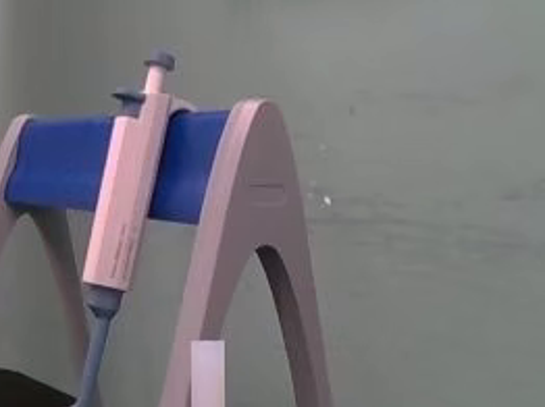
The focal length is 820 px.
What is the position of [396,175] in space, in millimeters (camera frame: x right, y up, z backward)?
(120, 27, -840)

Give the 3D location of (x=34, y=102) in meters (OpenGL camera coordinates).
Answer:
(-0.401, 0.170, -1.349)

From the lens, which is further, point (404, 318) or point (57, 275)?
point (404, 318)

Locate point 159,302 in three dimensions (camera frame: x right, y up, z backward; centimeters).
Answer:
(-15.5, -13.5, -110.2)

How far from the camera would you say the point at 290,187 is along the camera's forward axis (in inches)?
18.29

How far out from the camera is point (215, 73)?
1025 millimetres

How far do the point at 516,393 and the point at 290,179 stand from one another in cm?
40.2

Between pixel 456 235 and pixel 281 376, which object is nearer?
pixel 456 235

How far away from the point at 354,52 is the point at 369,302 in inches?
10.17

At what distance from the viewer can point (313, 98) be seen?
915 mm

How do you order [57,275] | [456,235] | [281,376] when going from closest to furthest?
[57,275] → [456,235] → [281,376]

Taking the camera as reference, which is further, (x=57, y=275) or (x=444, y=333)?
(x=444, y=333)

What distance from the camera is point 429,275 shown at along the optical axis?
816 mm

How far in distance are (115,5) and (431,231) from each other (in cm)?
60.5

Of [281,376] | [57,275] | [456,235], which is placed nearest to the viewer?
[57,275]

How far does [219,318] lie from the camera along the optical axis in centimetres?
43.6

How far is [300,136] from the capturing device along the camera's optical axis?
3.049 feet

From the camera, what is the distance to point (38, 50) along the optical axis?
1336 millimetres

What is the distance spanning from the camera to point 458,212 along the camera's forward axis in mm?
792

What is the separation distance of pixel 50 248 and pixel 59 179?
11.5 centimetres

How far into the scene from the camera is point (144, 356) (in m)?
1.13

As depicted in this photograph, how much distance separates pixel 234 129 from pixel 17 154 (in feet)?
0.87

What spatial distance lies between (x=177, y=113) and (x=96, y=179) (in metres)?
0.09
